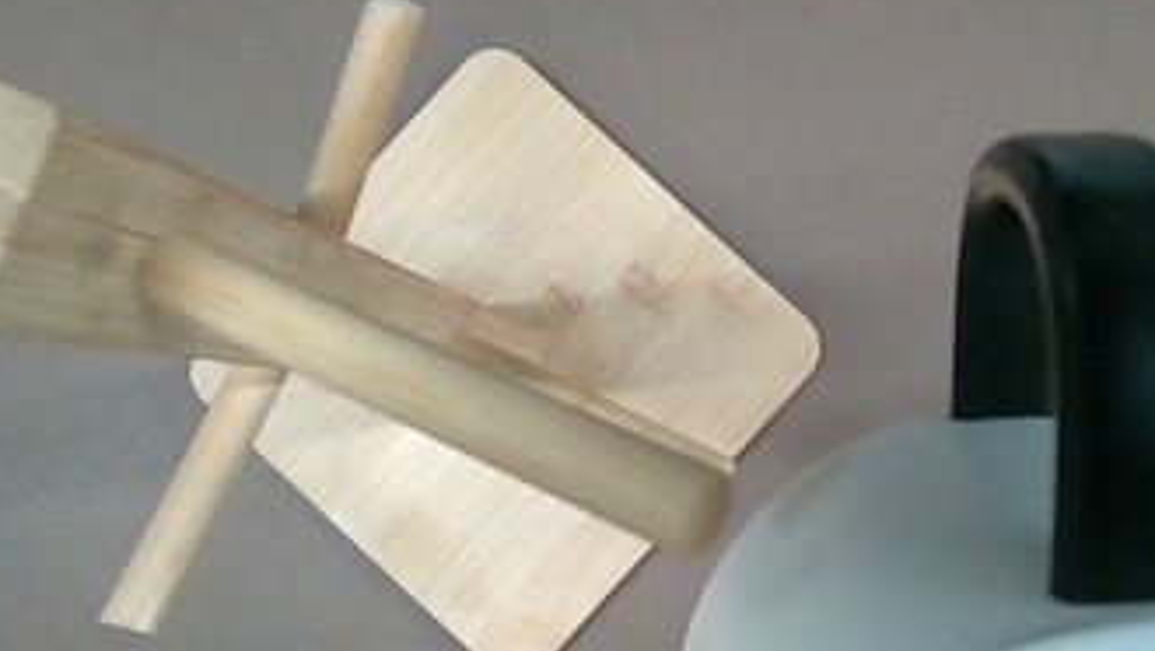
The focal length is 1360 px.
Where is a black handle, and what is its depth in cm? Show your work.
Position in the image: (1100, 281)
Edge pixels: (1104, 134), (1104, 600)
Apparent size = 600 - 134 = 466 px
Physical size ≈ 4.1 cm
Distance = focal length × physical size / apparent size = 1360 × 4.1 / 466 = 12.0 cm
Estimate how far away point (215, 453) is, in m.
0.249
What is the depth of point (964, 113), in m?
0.479
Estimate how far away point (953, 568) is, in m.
0.125
